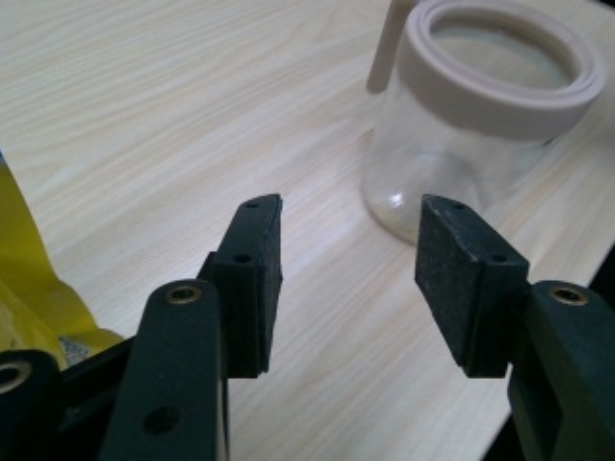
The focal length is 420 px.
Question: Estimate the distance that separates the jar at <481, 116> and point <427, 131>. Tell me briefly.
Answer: Just about 25mm.

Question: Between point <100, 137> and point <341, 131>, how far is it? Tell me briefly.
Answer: Close to 141mm.

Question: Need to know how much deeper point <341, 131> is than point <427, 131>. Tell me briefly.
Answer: Approximately 95mm.

